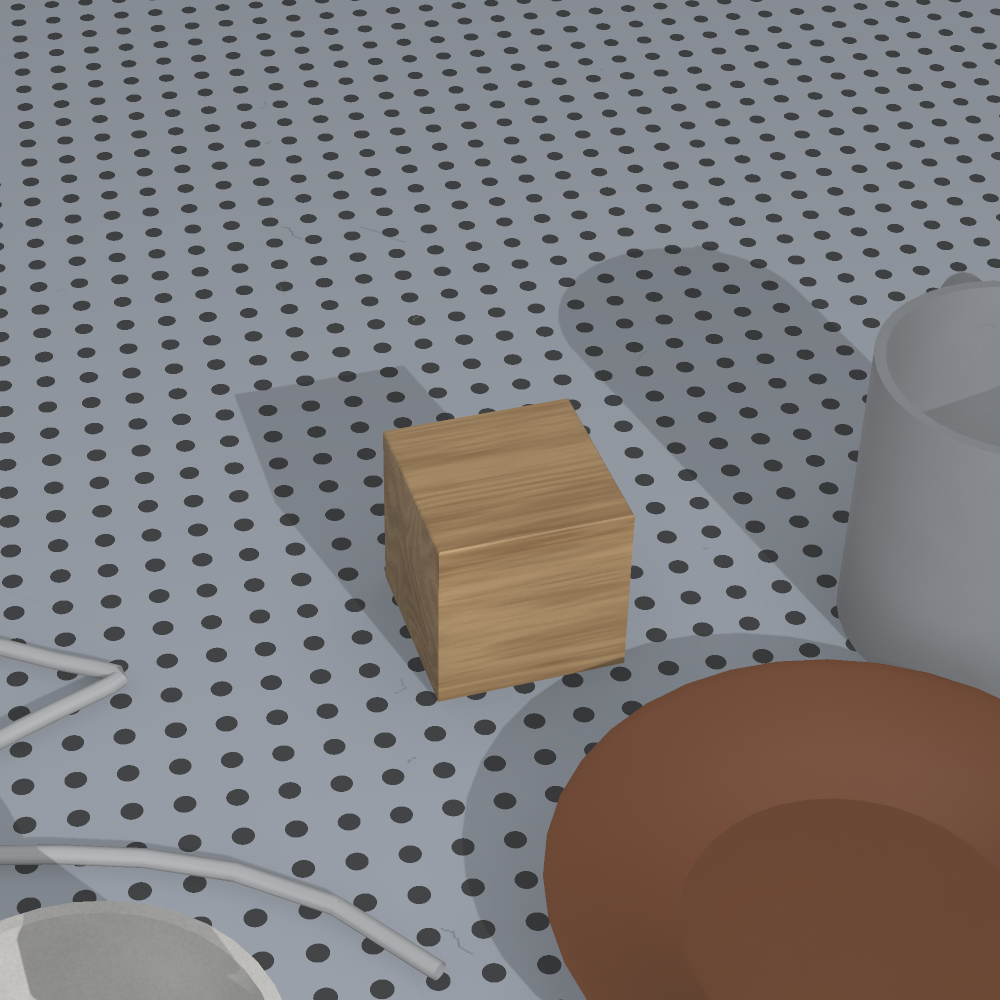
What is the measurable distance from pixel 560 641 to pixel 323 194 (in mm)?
255

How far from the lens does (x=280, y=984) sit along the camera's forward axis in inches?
20.91

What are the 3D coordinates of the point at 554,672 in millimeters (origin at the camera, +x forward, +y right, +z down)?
(610, 15, 46)

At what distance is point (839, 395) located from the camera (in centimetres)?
71.3

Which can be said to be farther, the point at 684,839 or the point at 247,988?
the point at 684,839

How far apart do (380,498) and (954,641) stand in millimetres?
176

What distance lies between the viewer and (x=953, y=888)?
0.552m

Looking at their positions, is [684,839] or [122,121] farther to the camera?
[122,121]

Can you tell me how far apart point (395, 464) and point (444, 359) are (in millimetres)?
128

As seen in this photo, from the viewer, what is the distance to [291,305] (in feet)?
2.445

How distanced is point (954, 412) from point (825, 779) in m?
0.120

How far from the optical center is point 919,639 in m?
0.599

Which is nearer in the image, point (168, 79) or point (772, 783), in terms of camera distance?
point (772, 783)

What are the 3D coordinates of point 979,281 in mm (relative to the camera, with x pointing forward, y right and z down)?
(629, 133, -61)

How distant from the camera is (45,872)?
55.6 cm

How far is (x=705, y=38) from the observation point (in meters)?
0.892

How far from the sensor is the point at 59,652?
0.610m
